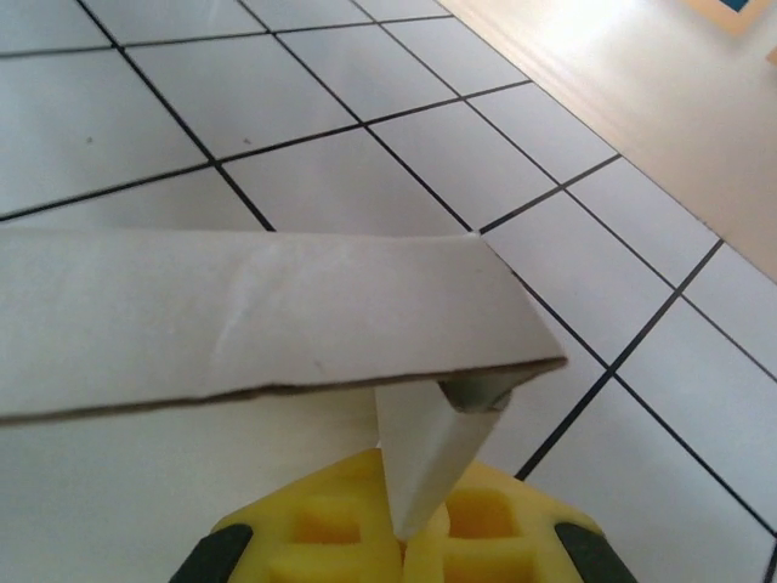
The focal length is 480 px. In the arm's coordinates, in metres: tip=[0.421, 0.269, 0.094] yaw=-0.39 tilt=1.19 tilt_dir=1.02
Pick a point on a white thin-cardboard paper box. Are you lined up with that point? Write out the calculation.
White thin-cardboard paper box: at (149, 324)
Where the gripper would land if it went straight down: (310, 558)
Offset right in the image ≈ -0.042 m
Offset up in the image ≈ -0.009 m, after correcting for the viewing angle (in raw pixels, the point is above the landing spot)
Image right, in the arm's axes = (cos(yaw), sin(yaw)) = (cos(-0.39), sin(-0.39)) = (0.925, -0.380)
Image up, in the arm's axes = (-sin(yaw), cos(yaw)) = (0.380, 0.925)
Move = offset right · image right + offset up · image up = -0.042 · (0.925, -0.380) + (-0.009) · (0.380, 0.925) = (-0.042, 0.008) m
Target = tip + move = (0.421, 0.269) + (-0.042, 0.008) = (0.379, 0.277) m
Distance to move = √((-0.042)² + 0.008²) = 0.043 m
Lined up (within 0.02 m)? 0.043 ≥ 0.02, so no
